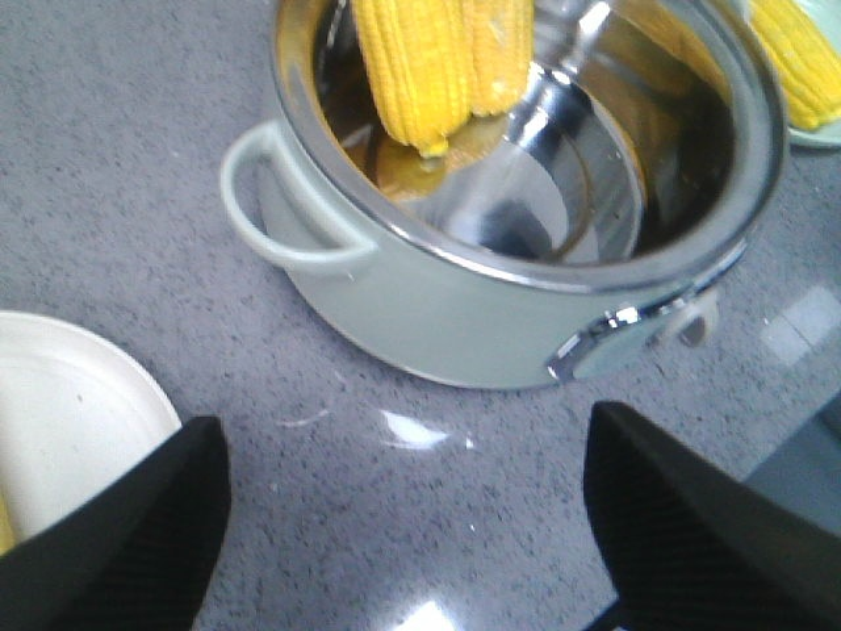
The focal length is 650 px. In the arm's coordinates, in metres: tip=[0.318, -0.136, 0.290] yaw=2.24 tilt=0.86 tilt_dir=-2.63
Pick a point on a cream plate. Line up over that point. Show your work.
Cream plate: at (83, 413)
Where the gripper would land: (316, 551)
Error right in the image ≈ -0.114 m
Error up in the image ≈ 0.059 m
Image right, in the arm's axes = (cos(yaw), sin(yaw)) = (cos(2.24), sin(2.24)) = (-0.620, 0.784)
Image up, in the arm's axes = (-sin(yaw), cos(yaw)) = (-0.784, -0.620)
Move = error right · image right + error up · image up = -0.114 · (-0.620, 0.784) + 0.059 · (-0.784, -0.620) = (0.024, -0.126) m
New position = tip + move = (0.318, -0.136) + (0.024, -0.126) = (0.342, -0.262) m
Length of the move = √(0.024² + (-0.126)²) = 0.128 m
Lined up to begin with (within 0.02 m)? 0.128 ≥ 0.02, so no
